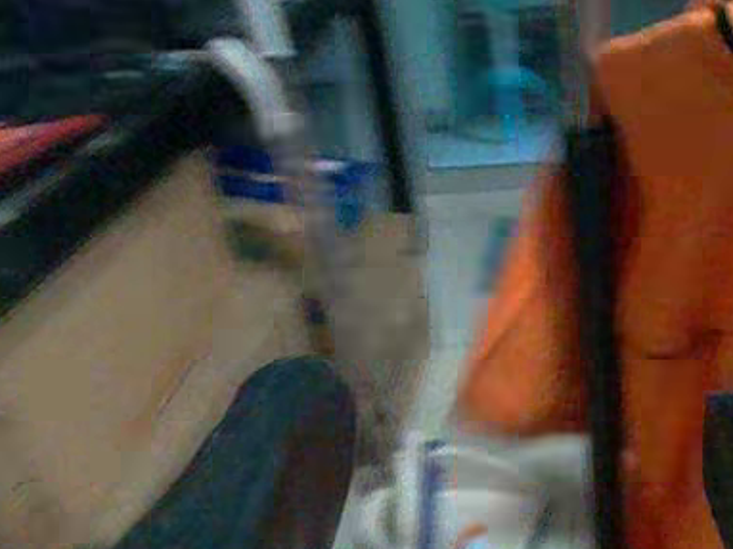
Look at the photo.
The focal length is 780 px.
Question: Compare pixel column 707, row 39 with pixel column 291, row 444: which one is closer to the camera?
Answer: Pixel column 291, row 444 is nearer.

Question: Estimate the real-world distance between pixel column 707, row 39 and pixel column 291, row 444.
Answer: I get 248 millimetres.

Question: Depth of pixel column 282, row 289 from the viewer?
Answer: The camera is 910 millimetres from pixel column 282, row 289.

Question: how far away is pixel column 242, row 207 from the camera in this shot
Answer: Its depth is about 924 millimetres.

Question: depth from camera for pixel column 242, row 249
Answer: Around 915 millimetres.

